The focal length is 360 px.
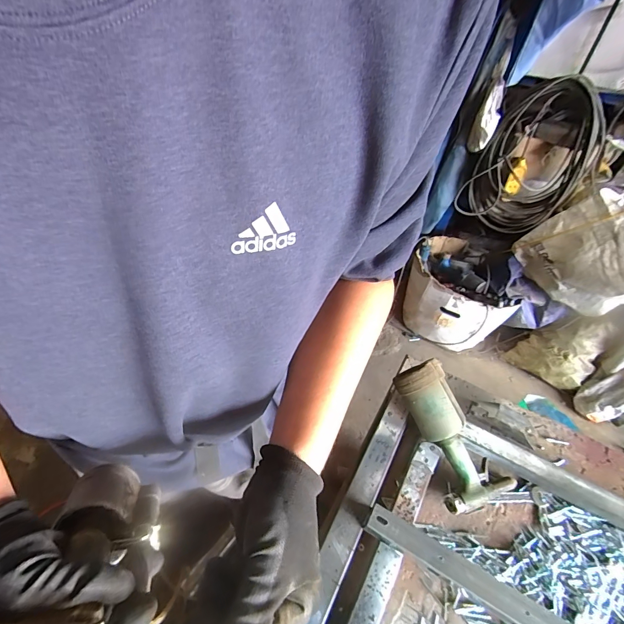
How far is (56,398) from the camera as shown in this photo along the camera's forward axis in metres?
0.250

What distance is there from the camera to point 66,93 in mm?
137

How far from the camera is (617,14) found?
1112 millimetres

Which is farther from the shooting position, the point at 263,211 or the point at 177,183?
the point at 263,211

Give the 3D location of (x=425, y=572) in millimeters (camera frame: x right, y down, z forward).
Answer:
(196, 457, 636)

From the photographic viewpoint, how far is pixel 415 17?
19.2 cm

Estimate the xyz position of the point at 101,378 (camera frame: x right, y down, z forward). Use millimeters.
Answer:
(-157, 49, 253)

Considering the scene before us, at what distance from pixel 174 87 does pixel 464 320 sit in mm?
1627

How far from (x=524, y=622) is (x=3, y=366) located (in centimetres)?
72.4

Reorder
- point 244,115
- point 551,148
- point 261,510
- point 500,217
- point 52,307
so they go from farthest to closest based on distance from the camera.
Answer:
1. point 500,217
2. point 551,148
3. point 261,510
4. point 52,307
5. point 244,115

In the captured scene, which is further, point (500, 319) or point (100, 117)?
point (500, 319)

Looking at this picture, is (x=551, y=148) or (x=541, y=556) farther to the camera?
(x=551, y=148)

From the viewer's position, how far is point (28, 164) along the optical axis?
0.147 m

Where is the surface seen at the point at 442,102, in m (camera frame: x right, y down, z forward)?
(0.081, -0.132, 0.236)

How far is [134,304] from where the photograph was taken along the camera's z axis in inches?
8.10

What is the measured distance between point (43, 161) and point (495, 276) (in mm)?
1767

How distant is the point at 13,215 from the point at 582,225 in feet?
5.789

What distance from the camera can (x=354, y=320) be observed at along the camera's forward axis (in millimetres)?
365

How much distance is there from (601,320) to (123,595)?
1838mm

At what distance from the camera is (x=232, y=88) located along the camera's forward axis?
0.163m

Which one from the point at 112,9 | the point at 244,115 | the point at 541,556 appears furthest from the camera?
the point at 541,556

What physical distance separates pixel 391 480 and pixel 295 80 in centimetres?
72.8

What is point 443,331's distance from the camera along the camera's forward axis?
1.734m
